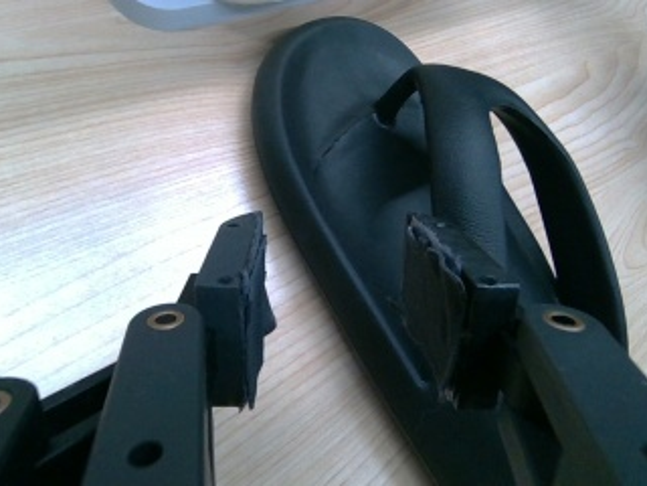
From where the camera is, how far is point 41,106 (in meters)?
0.158

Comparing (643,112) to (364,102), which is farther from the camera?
(643,112)

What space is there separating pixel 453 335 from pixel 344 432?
0.101 m

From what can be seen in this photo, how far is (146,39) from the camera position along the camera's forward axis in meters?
0.188

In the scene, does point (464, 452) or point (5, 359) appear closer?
point (5, 359)

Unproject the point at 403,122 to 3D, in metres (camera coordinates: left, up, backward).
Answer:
(-0.038, 0.058, -0.214)

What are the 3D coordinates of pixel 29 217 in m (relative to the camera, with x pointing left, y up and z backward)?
(0.101, 0.009, -0.143)

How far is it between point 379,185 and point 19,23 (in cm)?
16.1

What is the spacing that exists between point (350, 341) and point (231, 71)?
0.133m

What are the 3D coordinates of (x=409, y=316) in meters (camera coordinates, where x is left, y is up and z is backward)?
(-0.021, -0.018, -0.111)

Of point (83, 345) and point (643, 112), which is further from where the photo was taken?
point (643, 112)

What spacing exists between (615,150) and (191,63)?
295mm

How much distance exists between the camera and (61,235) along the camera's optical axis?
146mm

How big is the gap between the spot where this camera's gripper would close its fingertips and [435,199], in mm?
65

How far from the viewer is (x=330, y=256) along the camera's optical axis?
16.6 cm

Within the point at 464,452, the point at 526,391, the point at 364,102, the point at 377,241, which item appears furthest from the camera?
the point at 364,102

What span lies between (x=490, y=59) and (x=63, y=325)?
11.47 inches

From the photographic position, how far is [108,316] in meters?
0.144

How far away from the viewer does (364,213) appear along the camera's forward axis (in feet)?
0.613

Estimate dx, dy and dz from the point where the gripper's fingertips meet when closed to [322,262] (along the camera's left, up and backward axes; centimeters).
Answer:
(0.2, -0.5, -5.7)

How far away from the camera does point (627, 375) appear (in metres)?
0.062

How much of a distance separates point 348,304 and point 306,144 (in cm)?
6.9

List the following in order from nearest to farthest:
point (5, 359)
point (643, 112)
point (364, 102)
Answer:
point (5, 359), point (364, 102), point (643, 112)

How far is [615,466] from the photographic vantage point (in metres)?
0.048

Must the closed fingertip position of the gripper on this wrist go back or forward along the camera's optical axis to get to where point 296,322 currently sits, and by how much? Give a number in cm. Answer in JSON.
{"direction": "forward", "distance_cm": 6.2}

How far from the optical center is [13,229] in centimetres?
14.0

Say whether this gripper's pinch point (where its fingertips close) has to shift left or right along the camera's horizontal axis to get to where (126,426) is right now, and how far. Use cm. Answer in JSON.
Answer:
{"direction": "left", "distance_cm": 2.5}
